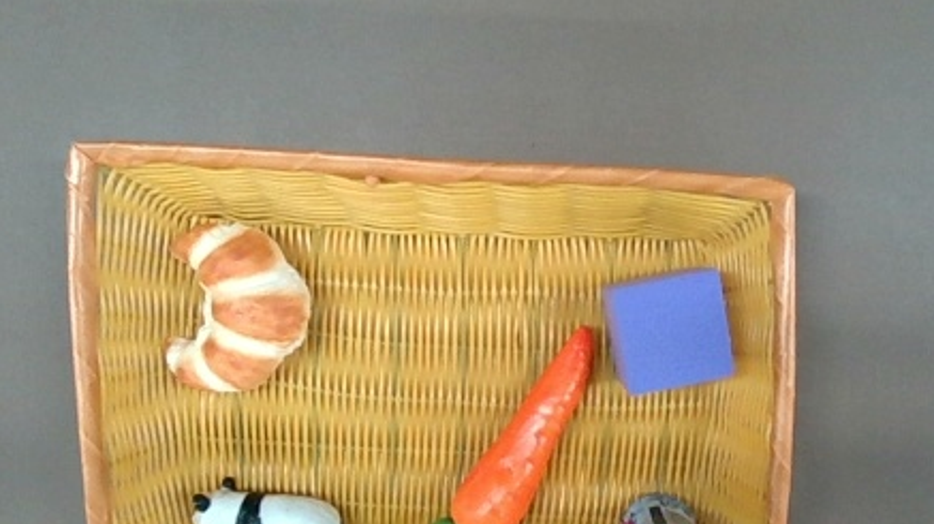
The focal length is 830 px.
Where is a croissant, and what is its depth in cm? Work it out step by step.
Pixel: (253, 328)
Edges: (234, 389), (243, 225)
Size in pixels = √((243 - 234)² + (389 - 225)²) = 164 px
Real size ≈ 9.4 cm
Distance = focal length · real size / size in pixels = 830 · 9.4 / 164 = 47.6 cm
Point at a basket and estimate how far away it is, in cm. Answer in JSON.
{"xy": [454, 274], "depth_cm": 51.1}
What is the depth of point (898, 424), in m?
0.54
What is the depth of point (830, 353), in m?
0.53
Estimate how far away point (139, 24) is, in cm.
49.0
